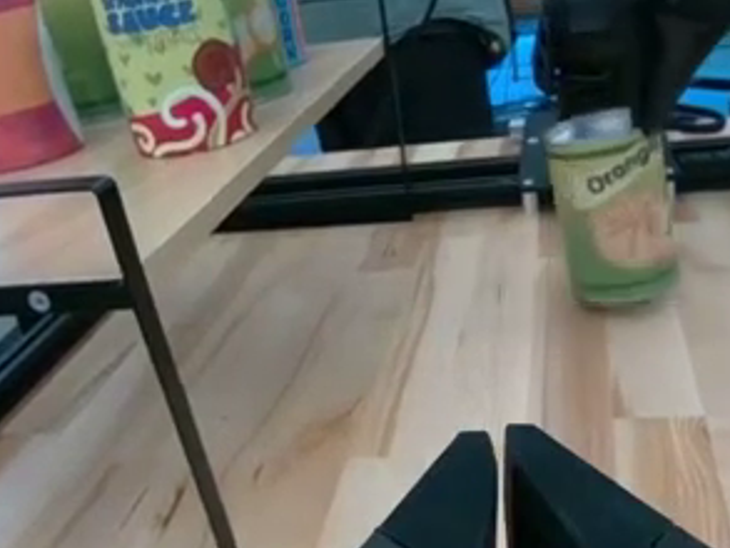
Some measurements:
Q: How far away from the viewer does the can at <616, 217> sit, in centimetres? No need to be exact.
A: around 46 cm
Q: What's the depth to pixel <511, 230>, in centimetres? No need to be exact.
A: around 62 cm
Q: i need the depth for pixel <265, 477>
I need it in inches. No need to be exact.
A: around 16 in
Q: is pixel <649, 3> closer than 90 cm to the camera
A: yes
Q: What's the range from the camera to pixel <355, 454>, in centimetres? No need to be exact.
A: around 40 cm
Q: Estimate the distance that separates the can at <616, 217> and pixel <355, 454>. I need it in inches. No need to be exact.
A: around 8 in
